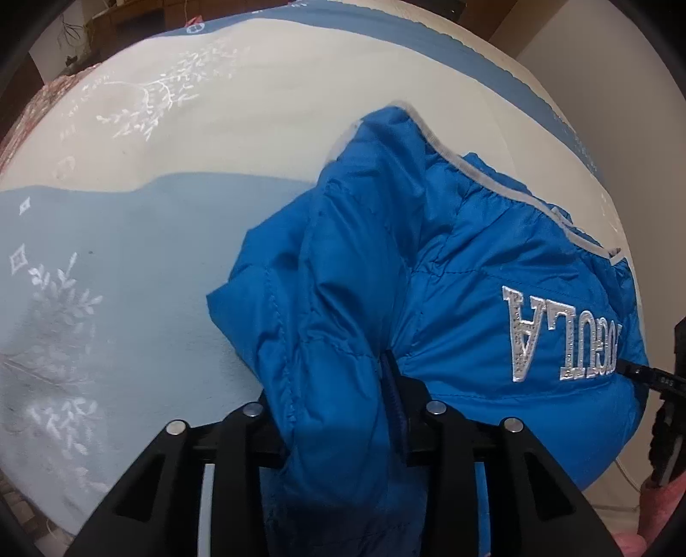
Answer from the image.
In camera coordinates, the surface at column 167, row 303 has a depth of 0.12m.
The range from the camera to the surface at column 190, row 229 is 0.14m.
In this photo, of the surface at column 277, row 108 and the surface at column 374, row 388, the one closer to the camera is the surface at column 374, row 388.
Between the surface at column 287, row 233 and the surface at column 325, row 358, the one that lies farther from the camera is the surface at column 287, row 233.
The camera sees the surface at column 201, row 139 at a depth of 0.15m.
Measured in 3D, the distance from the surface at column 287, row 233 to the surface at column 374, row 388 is 0.07m.
